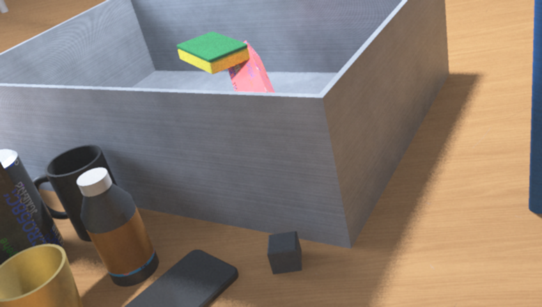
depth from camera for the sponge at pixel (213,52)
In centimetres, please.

78.3 cm.

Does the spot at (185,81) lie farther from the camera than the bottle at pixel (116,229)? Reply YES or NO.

YES.

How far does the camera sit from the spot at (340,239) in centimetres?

53.8 cm.

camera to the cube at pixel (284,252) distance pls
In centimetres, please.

51.4 cm.

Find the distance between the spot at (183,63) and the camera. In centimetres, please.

106.6 cm.

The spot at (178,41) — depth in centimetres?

104.1 cm.

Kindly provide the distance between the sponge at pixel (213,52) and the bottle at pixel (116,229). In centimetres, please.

34.5 cm.

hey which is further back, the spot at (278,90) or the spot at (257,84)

The spot at (278,90).

